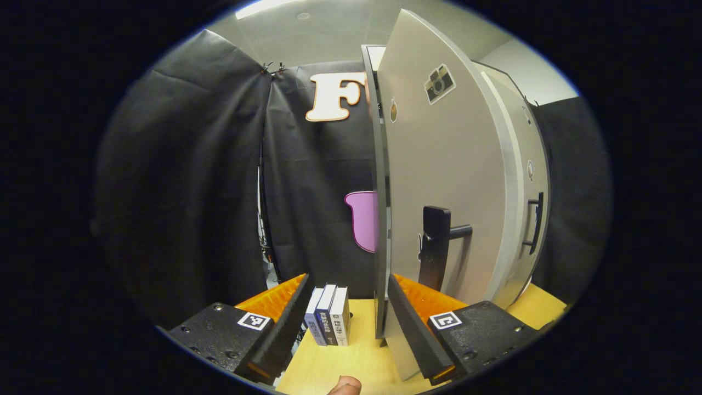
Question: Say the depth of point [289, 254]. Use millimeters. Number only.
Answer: 678

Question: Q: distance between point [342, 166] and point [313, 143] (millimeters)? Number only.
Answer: 161

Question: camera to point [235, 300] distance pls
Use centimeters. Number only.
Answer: 45.3

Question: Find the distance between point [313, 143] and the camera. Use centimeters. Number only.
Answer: 66.0

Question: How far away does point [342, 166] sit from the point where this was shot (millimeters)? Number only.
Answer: 660

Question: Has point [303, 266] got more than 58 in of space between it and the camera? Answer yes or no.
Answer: no

